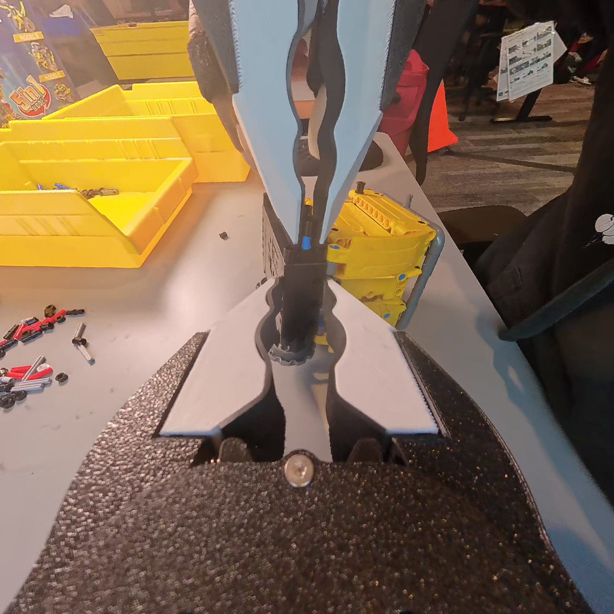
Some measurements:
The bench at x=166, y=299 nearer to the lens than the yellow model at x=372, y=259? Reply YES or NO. NO.
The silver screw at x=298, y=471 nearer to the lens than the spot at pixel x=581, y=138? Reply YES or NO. YES.
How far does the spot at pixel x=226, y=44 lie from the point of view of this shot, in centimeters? The depth is 9.0 centimeters.
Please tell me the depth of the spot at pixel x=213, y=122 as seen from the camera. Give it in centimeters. Approximately 36.7 centimeters.
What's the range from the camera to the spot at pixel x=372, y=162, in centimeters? Its depth is about 45.5 centimeters.
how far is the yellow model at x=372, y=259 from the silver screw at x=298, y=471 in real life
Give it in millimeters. Straight line: 119 millimeters.
